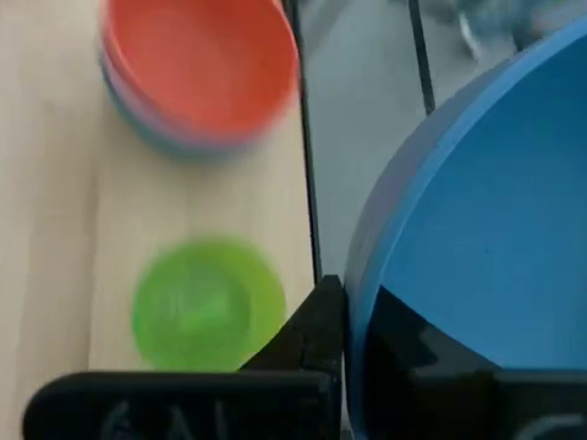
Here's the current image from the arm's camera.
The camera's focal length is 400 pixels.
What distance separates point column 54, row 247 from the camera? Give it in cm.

34.8 centimeters

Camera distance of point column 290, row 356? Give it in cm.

6.2 centimeters

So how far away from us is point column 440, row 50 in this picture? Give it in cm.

196.5 centimeters

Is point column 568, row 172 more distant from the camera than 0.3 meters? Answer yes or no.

no

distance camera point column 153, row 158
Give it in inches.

14.1 inches

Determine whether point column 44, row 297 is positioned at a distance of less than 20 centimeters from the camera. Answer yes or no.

no

